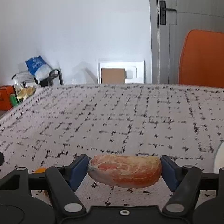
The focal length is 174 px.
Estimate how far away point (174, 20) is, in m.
1.340
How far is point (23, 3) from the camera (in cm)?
144.8
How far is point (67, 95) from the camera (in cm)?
43.9
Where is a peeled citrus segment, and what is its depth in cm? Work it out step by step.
Location: (125, 171)
Edges: (87, 170), (161, 173)
Size in the image = sqrt((161 - 87)^2 + (173 - 170)^2) = 74 px
True size: about 5.2 cm
Distance from the camera = focal length * true size / size in the image = 174 * 5.2 / 74 = 12.2 cm
